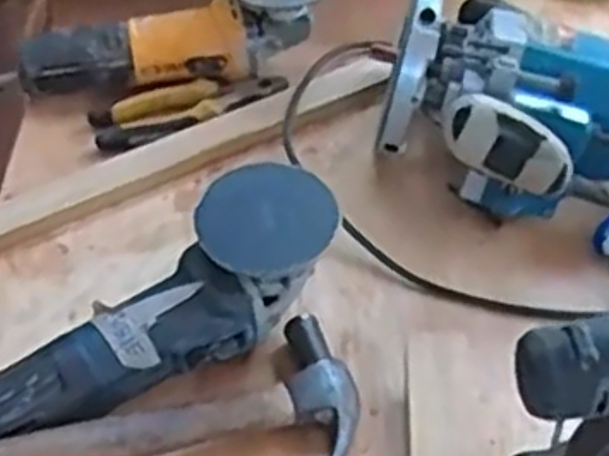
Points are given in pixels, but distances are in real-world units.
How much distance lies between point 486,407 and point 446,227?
17.1cm

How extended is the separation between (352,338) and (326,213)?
116 mm

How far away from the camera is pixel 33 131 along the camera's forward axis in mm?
896

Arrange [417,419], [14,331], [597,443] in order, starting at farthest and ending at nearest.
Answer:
1. [14,331]
2. [417,419]
3. [597,443]

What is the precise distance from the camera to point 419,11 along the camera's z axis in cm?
77.2

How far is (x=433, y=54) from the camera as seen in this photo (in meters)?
0.780

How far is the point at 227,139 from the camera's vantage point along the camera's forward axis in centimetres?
87.3

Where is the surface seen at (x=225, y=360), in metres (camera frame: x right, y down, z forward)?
(-0.056, 0.094, 0.714)

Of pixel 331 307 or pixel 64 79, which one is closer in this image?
pixel 331 307

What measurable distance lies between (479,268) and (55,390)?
34.1cm

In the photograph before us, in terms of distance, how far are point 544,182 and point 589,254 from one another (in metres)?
0.091

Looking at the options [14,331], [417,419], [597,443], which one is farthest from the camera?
[14,331]

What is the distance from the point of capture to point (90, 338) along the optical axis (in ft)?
2.186

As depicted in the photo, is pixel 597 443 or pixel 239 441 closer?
pixel 597 443

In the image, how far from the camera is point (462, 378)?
27.07 inches

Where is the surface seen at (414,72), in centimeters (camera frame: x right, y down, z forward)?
(8.5, -12.0, 78.5)

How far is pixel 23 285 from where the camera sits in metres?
0.775

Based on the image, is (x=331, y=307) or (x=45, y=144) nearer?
(x=331, y=307)

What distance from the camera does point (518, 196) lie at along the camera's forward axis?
796 millimetres

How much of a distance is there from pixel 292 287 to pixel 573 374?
0.825ft

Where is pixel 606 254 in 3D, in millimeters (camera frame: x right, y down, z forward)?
(233, 21, 785)

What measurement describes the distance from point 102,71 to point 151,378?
333mm

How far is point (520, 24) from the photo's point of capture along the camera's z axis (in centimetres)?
81.3
